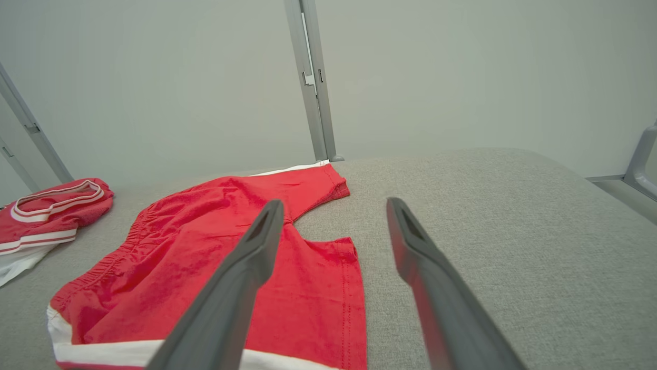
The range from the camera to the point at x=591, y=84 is 64.2 cm.
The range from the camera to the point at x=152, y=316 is 22.5 cm.
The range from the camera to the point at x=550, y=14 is 57.7 cm.
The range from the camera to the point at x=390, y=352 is 18.4 cm.
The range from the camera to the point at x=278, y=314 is 21.3 cm.
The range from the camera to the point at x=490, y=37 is 61.0 cm.
